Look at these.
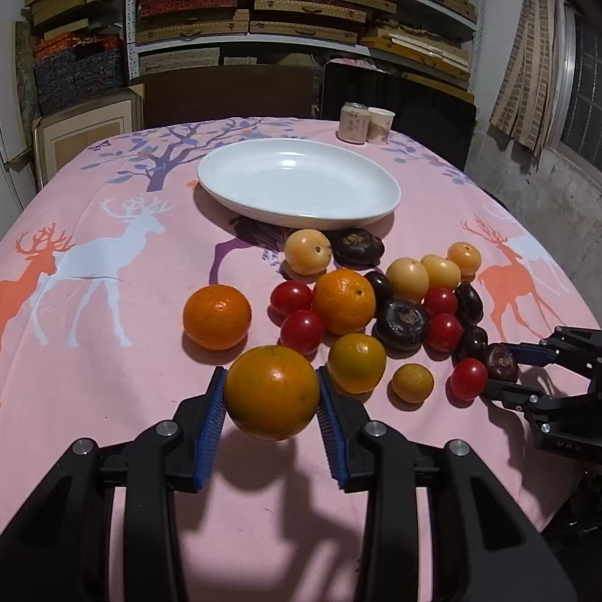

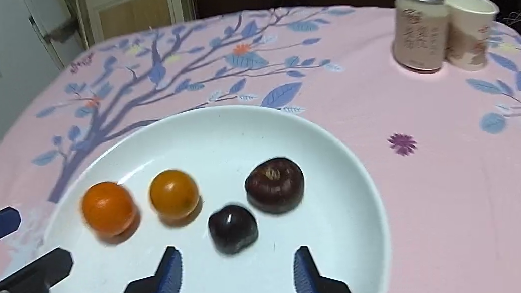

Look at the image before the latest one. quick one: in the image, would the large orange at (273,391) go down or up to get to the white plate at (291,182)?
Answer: Up.
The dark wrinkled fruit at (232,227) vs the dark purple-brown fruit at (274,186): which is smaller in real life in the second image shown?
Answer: The dark wrinkled fruit.
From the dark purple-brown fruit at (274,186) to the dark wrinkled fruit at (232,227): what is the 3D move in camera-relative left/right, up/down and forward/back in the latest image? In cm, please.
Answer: 2.9 centimeters left / 2.6 centimeters down / 1.5 centimeters back.
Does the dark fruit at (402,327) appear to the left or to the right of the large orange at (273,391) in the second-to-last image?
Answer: Right.
